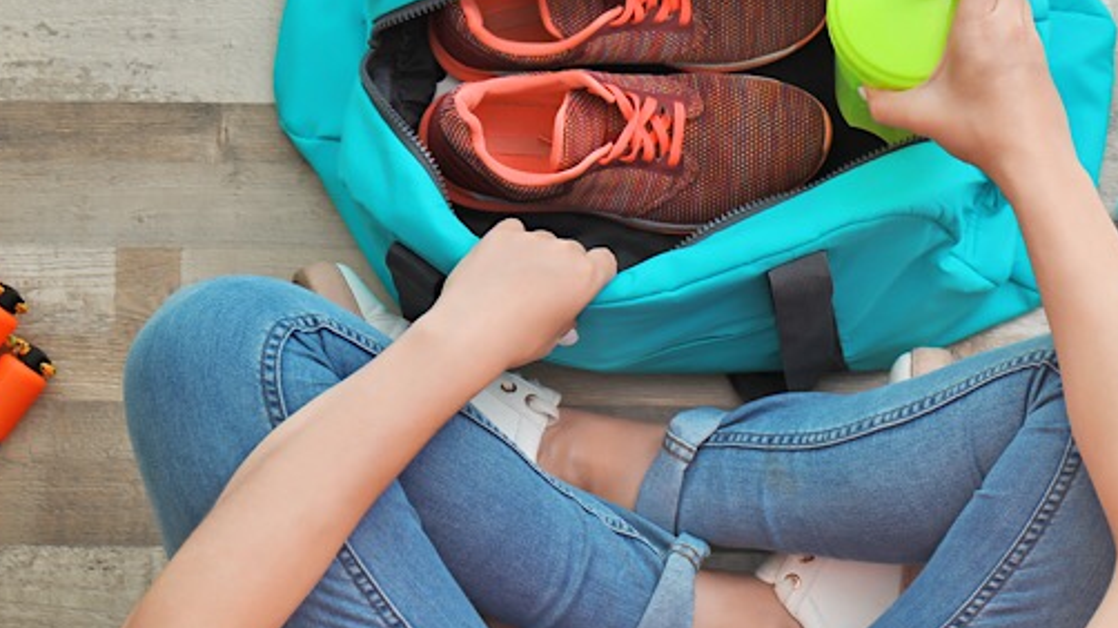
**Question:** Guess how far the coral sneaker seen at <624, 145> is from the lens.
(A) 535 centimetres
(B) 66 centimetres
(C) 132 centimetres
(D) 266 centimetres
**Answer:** C

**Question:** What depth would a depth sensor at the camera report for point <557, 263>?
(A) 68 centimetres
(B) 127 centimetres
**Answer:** B

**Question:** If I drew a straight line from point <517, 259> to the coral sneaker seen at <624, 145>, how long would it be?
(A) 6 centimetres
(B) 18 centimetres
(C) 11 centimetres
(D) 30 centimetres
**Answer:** C

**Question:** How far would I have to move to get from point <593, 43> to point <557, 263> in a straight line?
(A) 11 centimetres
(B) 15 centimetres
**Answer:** B

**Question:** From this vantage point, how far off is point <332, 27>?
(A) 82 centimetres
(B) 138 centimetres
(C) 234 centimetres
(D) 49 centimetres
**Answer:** B

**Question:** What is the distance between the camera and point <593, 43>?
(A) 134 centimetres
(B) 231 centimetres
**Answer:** A

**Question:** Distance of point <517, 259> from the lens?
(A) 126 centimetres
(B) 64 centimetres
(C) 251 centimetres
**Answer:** A

